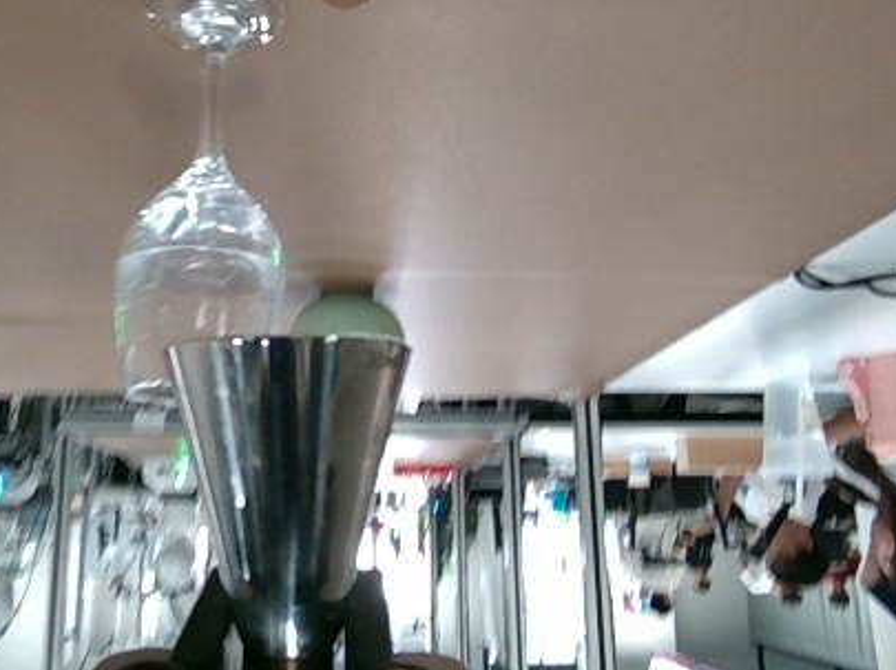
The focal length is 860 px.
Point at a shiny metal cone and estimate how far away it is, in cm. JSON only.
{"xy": [288, 416], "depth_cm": 12.6}
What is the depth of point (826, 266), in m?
0.852
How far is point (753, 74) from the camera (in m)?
0.488
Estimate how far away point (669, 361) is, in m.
1.316
